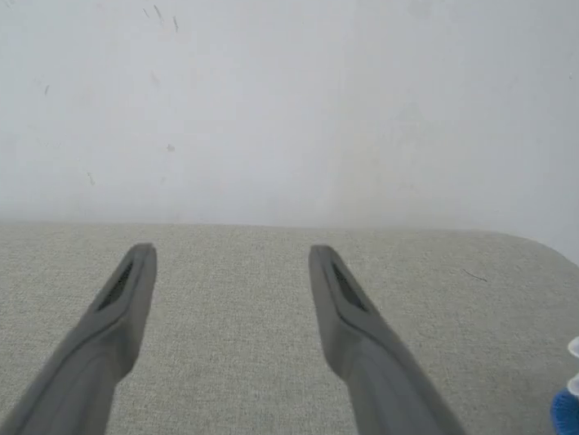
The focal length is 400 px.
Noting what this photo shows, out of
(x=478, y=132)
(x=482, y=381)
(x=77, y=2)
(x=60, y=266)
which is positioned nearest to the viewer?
(x=482, y=381)

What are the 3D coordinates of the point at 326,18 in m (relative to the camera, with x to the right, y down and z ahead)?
(0.039, -0.213, 0.433)

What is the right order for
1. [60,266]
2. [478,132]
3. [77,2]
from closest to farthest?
[60,266] < [77,2] < [478,132]

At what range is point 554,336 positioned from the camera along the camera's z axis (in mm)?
333

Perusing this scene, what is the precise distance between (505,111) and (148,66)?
1.380 ft

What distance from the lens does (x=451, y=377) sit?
11.19 inches

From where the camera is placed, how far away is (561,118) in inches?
19.61

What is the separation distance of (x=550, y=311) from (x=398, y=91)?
0.266m

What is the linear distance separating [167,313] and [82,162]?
334 millimetres

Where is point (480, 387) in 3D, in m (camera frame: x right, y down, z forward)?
(0.122, 0.110, 0.281)

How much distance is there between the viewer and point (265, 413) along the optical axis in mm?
245

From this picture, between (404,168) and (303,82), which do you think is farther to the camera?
(404,168)

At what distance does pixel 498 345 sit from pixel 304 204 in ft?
0.991

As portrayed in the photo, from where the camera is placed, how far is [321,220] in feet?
1.894

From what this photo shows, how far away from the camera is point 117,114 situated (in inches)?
19.32

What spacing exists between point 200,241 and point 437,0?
0.347 meters

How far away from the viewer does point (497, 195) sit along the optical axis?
0.555 m

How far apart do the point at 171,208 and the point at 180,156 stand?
8.8cm

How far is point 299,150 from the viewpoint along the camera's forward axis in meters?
0.519

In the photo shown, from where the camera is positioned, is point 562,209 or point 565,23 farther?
point 562,209

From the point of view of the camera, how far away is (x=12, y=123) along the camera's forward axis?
497mm

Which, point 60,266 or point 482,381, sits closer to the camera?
point 482,381

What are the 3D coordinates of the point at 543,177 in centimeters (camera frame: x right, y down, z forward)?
(31.2, -5.0, 54.0)
